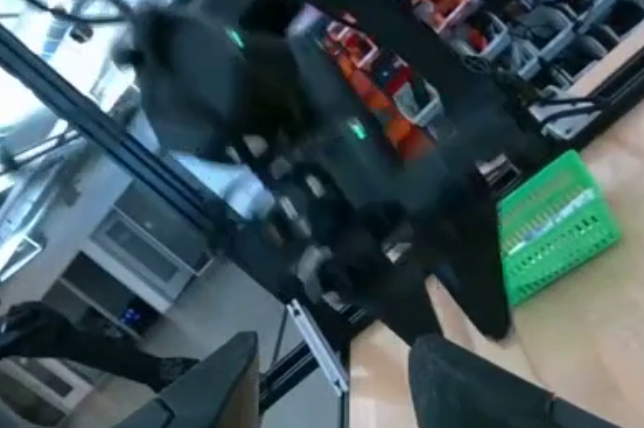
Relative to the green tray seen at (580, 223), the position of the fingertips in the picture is lower.
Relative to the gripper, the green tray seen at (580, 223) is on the right.
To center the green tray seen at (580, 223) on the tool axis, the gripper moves 0.25 metres to the right and 0.08 metres down.
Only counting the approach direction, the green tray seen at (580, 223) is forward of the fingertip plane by 0.36 metres.
